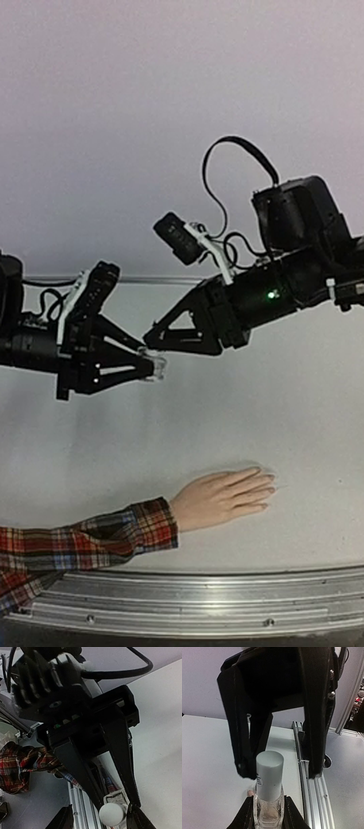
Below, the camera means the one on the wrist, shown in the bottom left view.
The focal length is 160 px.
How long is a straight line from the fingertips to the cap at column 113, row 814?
Approx. 0.6 cm.
